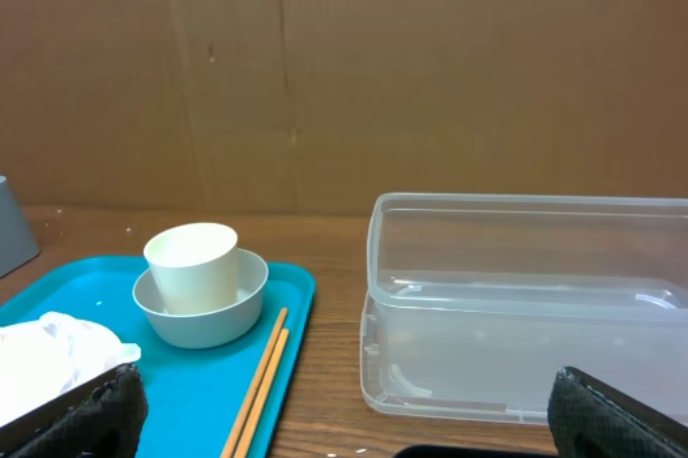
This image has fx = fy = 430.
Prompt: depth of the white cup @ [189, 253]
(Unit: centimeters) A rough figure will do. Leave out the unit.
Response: 35

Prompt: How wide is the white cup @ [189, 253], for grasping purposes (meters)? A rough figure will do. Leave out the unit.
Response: 0.07

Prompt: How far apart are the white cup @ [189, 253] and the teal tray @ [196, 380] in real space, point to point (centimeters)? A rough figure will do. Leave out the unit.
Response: 10

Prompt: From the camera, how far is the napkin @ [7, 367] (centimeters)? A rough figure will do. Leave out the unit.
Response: 30

